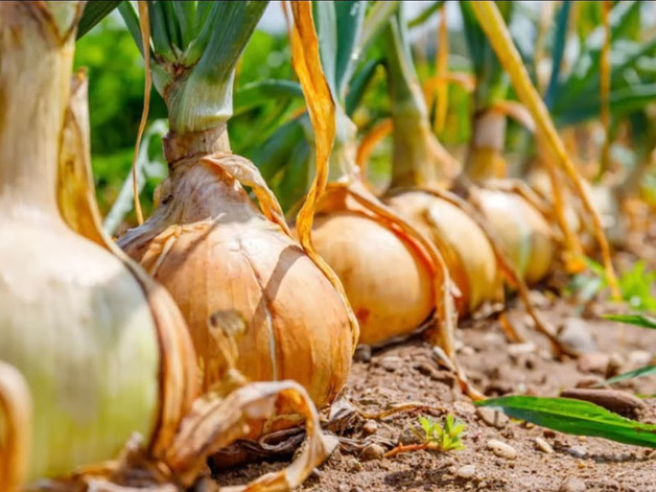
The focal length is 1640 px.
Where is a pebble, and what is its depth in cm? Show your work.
Position in the image: (609, 400)
Edge pixels: (561, 392), (646, 405)
Apparent size = sqrt((646 - 561)**2 + (405 - 392)**2) = 86 px
Real size ~ 3.5 cm
Distance from the camera = focal length * real size / apparent size = 1640 * 3.5 / 86 = 66.7 cm
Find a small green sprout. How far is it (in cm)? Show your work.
Position in the image: (441, 434)
Edge pixels: (413, 428), (465, 445)
Apparent size = sqrt((465 - 413)**2 + (445 - 428)**2) = 55 px
Real size ~ 2.0 cm
Distance from the camera = focal length * real size / apparent size = 1640 * 2.0 / 55 = 59.6 cm
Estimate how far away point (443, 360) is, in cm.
71.4
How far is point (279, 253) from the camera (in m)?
0.56
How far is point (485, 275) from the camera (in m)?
0.86
